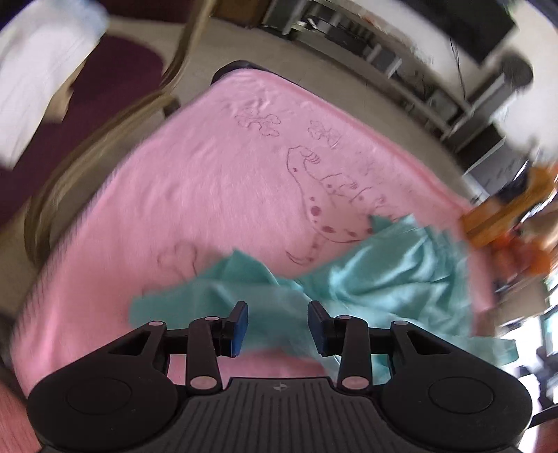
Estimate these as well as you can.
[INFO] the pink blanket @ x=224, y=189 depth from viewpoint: 0.272 m
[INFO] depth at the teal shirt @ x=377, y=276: 0.274 m
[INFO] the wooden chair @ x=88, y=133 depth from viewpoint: 0.198 m
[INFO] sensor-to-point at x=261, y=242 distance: 0.261 m
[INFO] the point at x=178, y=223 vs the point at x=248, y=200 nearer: The point at x=178, y=223
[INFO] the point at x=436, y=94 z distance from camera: 1.668 m
